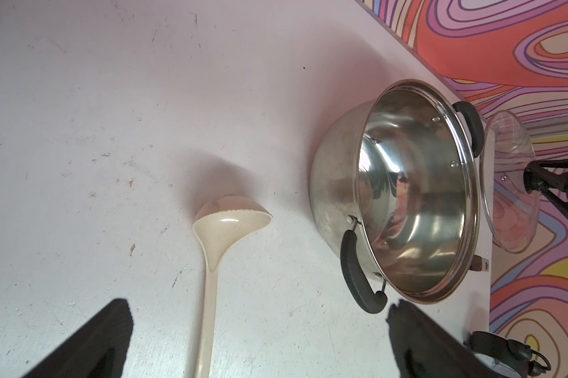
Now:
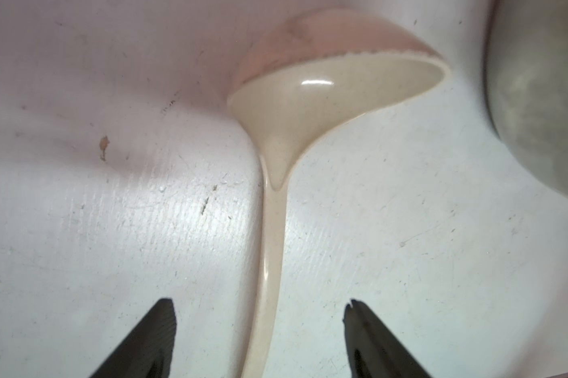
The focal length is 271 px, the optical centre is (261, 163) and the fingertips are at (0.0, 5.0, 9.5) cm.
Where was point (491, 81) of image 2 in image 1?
[315, 216]
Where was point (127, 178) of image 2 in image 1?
[139, 265]
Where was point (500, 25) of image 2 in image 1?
[311, 192]
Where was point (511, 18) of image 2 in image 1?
[312, 191]
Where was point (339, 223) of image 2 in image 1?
[249, 296]
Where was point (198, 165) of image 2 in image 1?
[173, 259]
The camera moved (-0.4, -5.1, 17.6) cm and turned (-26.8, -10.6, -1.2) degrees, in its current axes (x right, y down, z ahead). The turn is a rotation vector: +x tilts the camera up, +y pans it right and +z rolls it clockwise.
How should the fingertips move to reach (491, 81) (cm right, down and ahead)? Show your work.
Same point in image 1: (315, 216)
Lens distortion: small
With the camera's turn undone = (315, 216) rotated by (26.8, 10.6, 1.2) degrees = (372, 87)
Parallax in x = 372 - 491 = -119 px
Pixels from centre = 372 - 261 = 111 px
Depth = (focal length · move right - pixels from centre · move ahead) / parallax = (271 · (-0.4) - 111 · 17.6) / (-119) = (-108.4 - 1953.6) / (-119) = -2062 / (-119) = 17.3 cm
Right of the camera ≈ 14.7 cm
Down from the camera ≈ -4.9 cm
Offset = (right, down, depth) - fingertips = (14.7, -4.9, 17.3) - (0.0, 5.0, 9.5) = (14.7, -9.9, 7.8) cm
Between the fingers? no
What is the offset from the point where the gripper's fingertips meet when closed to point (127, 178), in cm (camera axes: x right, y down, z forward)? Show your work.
Same point in image 1: (139, 265)
Lens distortion: small
With the camera's turn undone = (139, 265) rotated by (26.8, 10.6, 1.2) degrees = (200, 130)
Parallax in x = 200 - 127 = 73 px
Pixels from centre = 200 - 261 = -61 px
Depth = (focal length · move right - pixels from centre · move ahead) / parallax = (271 · (-0.4) - (-61) · 17.6) / 73 = (-108.4 - (-1073.6)) / 73 = 965.2 / 73 = 13.2 cm
Right of the camera = (x - centre x) · depth / focal length = (127 - 261) · 13.2 / 271 = -6.5 cm
Down from the camera = (y - centre y) · depth / focal length = (178 - 163) · 13.2 / 271 = 0.7 cm
Offset = (right, down, depth) - fingertips = (-6.5, 0.7, 13.2) - (0.0, 5.0, 9.5) = (-6.5, -4.3, 3.7) cm
Between the fingers? no
